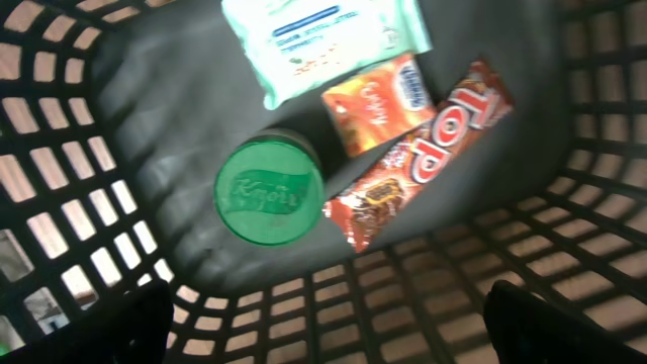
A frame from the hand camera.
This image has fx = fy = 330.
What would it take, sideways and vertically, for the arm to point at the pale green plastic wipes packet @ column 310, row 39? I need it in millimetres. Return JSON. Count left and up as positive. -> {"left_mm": 10, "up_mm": 61}
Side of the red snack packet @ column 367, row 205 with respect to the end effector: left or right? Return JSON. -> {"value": "right"}
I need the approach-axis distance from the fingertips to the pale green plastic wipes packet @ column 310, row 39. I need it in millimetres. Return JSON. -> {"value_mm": 180}
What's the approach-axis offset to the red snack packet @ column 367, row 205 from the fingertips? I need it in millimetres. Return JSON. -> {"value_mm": 166}
